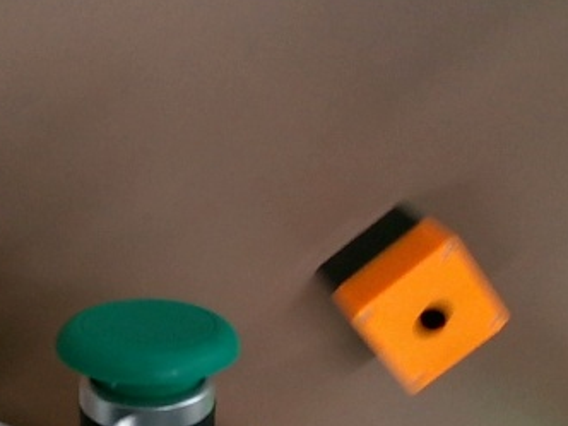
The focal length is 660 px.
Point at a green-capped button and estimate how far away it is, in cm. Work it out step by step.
Location: (146, 348)
Opposite edges: (57, 351), (238, 351)
Span in the image = 238 - 57 = 181 px
Real span ≈ 3.7 cm
Depth = focal length × real span / span in the image = 660 × 3.7 / 181 = 13.5 cm
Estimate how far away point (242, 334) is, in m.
0.445
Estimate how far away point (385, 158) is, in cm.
41.5
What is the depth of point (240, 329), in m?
0.443
